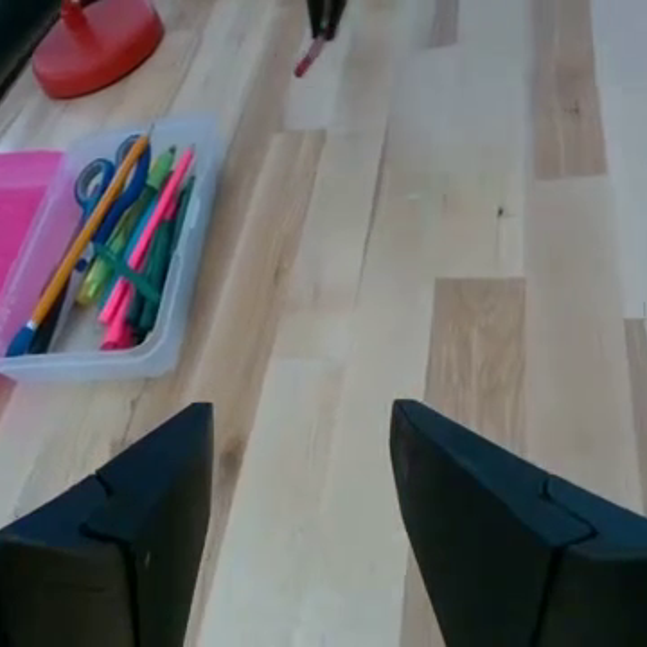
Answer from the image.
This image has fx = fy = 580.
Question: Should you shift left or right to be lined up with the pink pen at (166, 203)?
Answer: left

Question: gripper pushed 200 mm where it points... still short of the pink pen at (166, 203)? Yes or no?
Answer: yes

